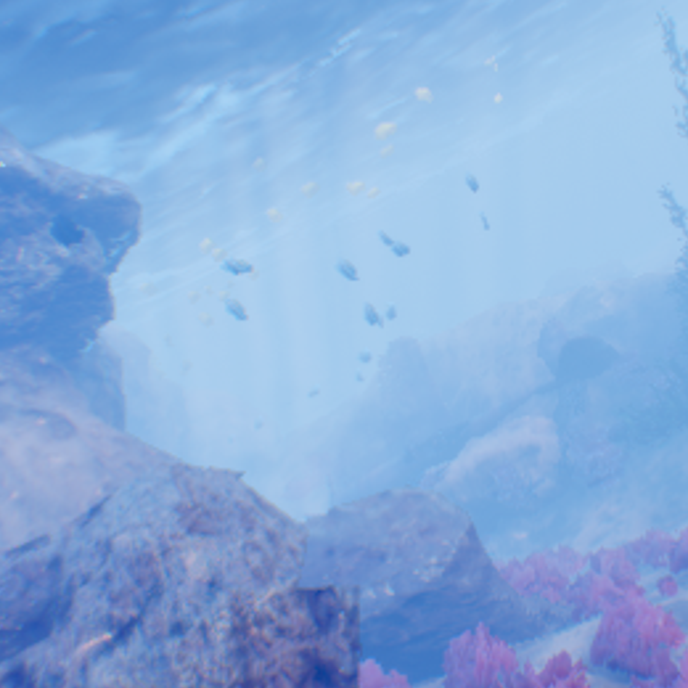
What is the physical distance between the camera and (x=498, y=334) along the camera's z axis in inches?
1241

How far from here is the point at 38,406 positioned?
51.3 feet

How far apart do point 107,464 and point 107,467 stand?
2.4 inches

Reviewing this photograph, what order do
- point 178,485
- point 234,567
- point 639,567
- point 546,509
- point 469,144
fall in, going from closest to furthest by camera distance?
1. point 234,567
2. point 178,485
3. point 639,567
4. point 546,509
5. point 469,144

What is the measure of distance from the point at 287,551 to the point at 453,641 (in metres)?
3.49

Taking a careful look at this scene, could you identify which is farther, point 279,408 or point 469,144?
point 279,408

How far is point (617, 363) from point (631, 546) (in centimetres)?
949

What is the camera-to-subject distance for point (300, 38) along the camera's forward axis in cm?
2247

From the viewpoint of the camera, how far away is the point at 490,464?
2330cm

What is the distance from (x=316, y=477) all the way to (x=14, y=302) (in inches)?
811

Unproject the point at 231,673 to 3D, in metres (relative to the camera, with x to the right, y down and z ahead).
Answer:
(-0.81, 2.71, 7.70)

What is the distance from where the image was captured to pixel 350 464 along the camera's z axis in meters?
34.9

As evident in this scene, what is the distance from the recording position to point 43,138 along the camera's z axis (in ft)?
71.2

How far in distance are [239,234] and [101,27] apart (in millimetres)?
35274

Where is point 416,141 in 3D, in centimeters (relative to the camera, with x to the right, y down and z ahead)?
(460, -1206, 4963)

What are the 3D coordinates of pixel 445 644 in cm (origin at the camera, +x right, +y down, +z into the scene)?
(143, 384, 1124)

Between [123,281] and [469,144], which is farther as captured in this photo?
[469,144]

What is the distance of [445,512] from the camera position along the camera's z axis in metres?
14.2

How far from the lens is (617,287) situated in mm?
27751

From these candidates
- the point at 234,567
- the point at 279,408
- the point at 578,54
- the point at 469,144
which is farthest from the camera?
the point at 279,408

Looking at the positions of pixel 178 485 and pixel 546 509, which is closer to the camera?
pixel 178 485

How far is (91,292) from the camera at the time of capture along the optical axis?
56.1ft

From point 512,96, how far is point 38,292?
1567 inches
